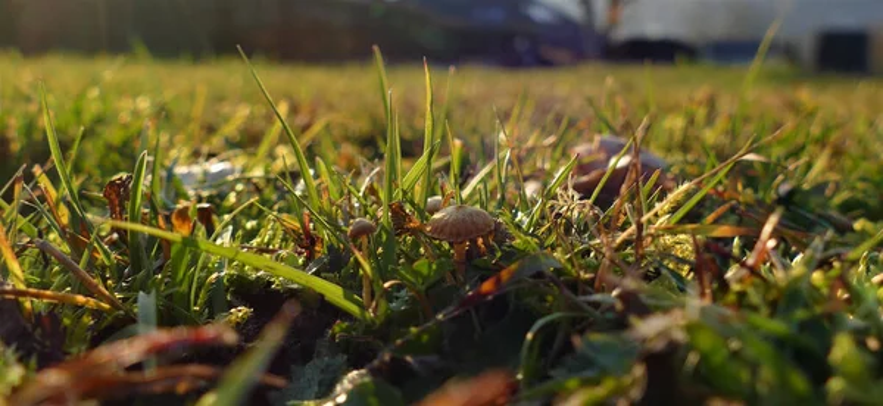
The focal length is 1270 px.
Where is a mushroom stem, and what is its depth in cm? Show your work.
Pixel: (365, 277)
Opposite edges: (362, 237), (368, 308)
Span in pixels = √((368 − 362)² + (308 − 237)²) = 71 px
True span ≈ 1.7 cm
Depth = focal length × true span ÷ span in pixels = 1270 × 1.7 ÷ 71 = 30.4 cm
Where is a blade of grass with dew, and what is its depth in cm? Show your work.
Pixel: (264, 265)
Opposite edges: (111, 221), (364, 306)
Span in pixels = √((364 − 111)² + (306 − 221)²) = 267 px
True span ≈ 6.5 cm
Depth = focal length × true span ÷ span in pixels = 1270 × 6.5 ÷ 267 = 30.9 cm
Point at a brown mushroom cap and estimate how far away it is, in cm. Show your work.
Pixel: (459, 224)
Opposite edges: (427, 227), (493, 221)
Span in pixels = √((493 − 427)² + (227 − 221)²) = 66 px
True span ≈ 1.6 cm
Depth = focal length × true span ÷ span in pixels = 1270 × 1.6 ÷ 66 = 30.8 cm
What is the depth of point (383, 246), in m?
0.319
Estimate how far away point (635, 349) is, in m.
0.257
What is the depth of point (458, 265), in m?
0.315
